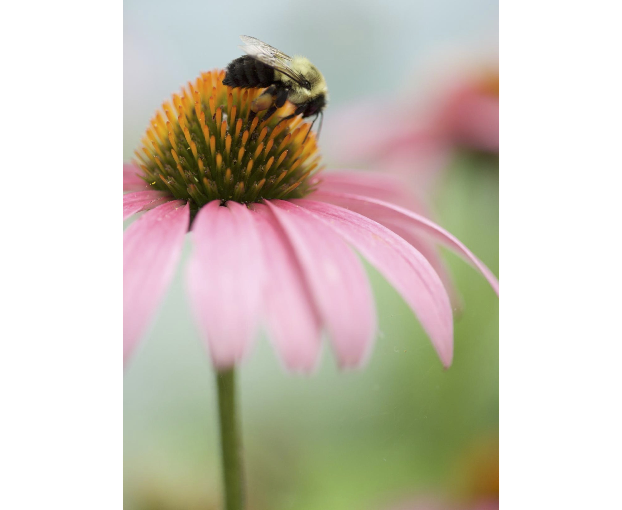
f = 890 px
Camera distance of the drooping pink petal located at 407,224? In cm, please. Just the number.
12.8
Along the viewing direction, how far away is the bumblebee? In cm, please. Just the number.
12.0
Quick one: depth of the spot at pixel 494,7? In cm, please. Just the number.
13.7
